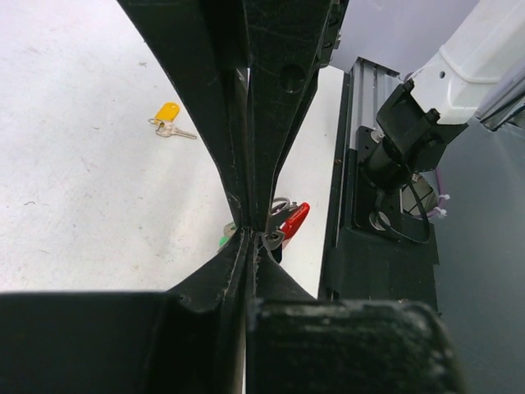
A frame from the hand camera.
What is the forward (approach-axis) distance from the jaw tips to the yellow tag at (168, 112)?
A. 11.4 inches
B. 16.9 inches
A
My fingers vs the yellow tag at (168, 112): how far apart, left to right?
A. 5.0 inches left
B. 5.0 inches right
A
